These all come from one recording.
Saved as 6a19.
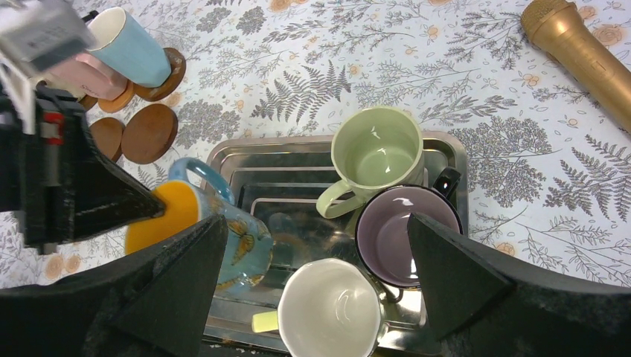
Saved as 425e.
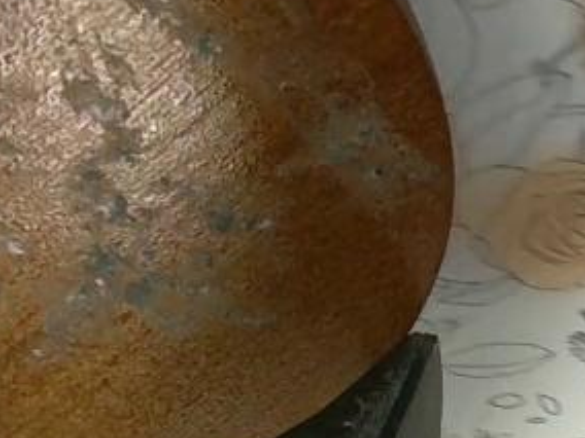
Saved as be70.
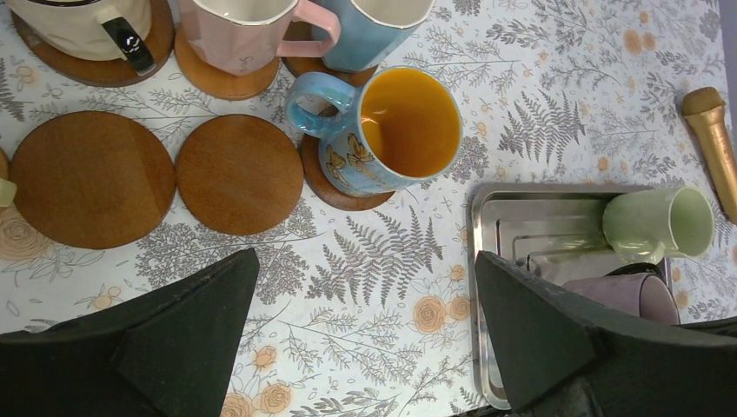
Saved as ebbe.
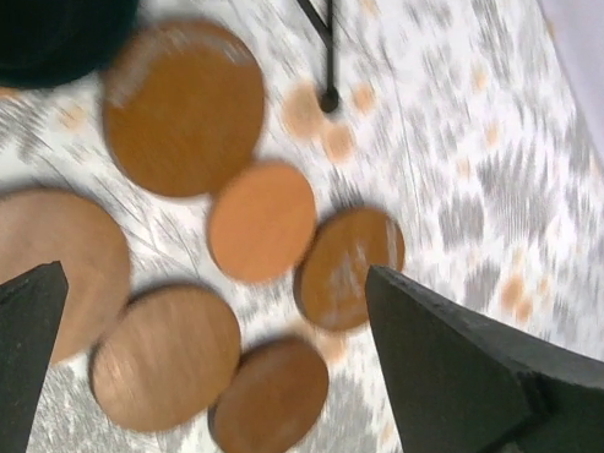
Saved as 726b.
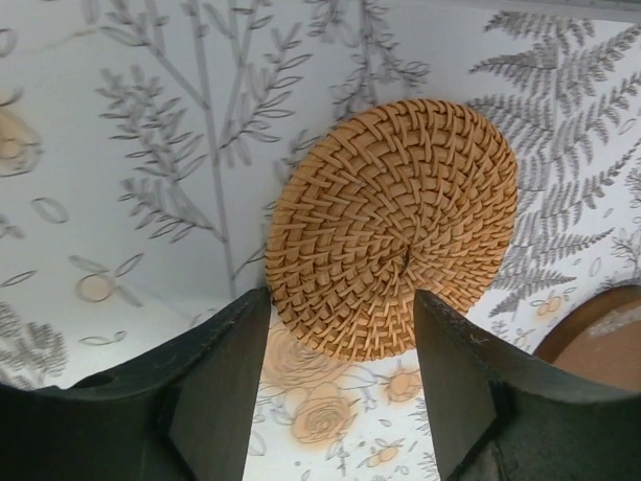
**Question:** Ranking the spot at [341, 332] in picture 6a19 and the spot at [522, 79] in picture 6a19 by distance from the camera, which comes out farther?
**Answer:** The spot at [522, 79] in picture 6a19 is the farther one.

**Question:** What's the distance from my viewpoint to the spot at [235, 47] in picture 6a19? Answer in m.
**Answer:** About 0.550 metres from the camera.

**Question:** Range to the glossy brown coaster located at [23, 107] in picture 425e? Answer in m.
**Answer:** 0.122 metres or so.

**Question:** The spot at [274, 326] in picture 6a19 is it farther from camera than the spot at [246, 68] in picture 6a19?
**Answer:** No

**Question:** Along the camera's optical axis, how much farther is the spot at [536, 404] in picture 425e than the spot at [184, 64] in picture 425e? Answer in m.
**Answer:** About 0.049 metres further away.

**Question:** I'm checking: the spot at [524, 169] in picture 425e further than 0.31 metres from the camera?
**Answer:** No

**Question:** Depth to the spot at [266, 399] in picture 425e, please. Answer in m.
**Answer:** 0.149 metres from the camera.

